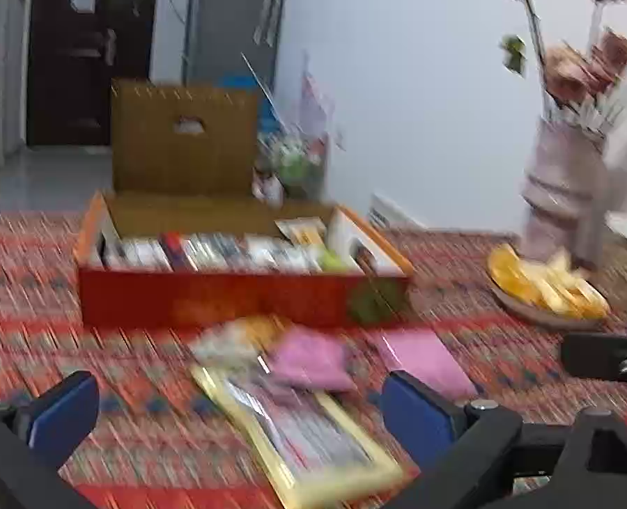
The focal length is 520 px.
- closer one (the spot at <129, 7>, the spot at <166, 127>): the spot at <166, 127>
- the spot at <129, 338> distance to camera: 0.45 meters
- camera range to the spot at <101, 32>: 4.12 meters
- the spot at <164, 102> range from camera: 1.26 meters
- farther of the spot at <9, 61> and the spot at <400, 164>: the spot at <9, 61>
